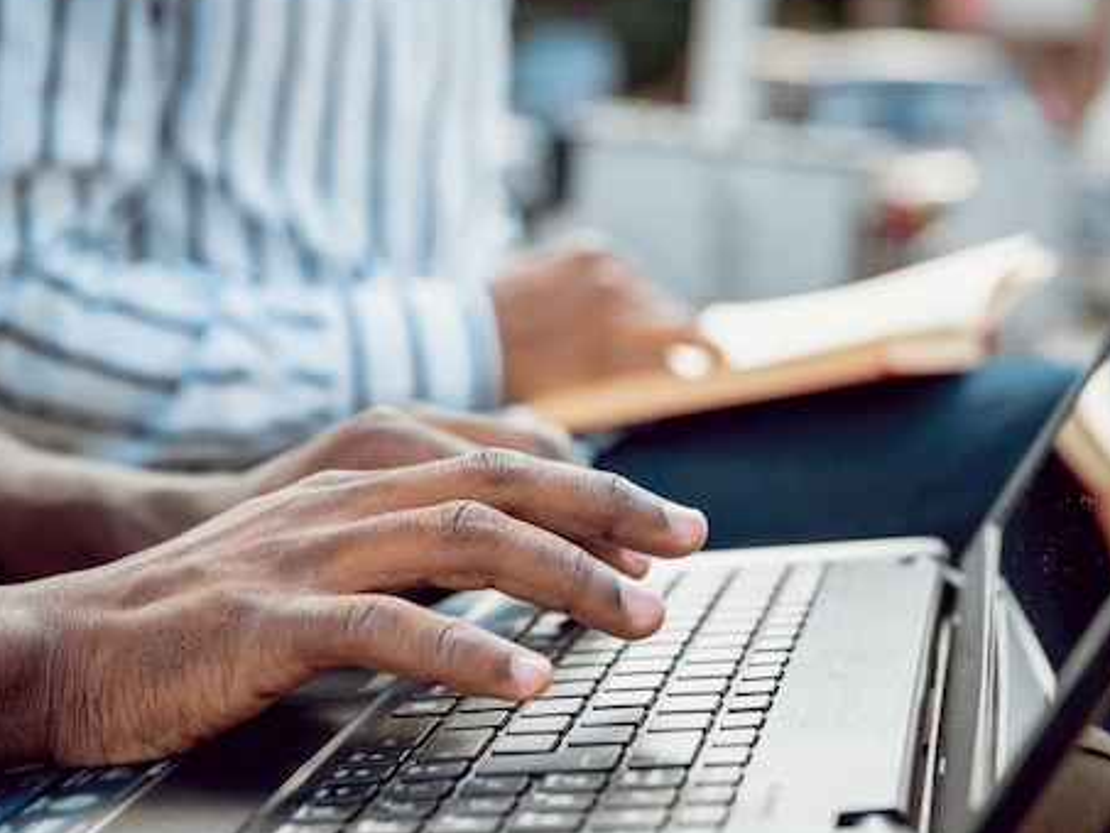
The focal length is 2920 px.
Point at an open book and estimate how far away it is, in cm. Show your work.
Pixel: (822, 341)
Edge pixels: (537, 415), (1052, 268)
Span in the image = sqrt((1052 - 537)^2 + (415 - 268)^2) = 536 px
True span: about 19.4 cm
Distance = focal length * true span / span in the image = 2920 * 19.4 / 536 = 105.7 cm
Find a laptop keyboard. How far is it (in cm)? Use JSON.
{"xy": [567, 743], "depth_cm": 71.2}
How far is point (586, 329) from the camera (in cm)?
114.4
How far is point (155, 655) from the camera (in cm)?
72.0
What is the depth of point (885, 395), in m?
1.05
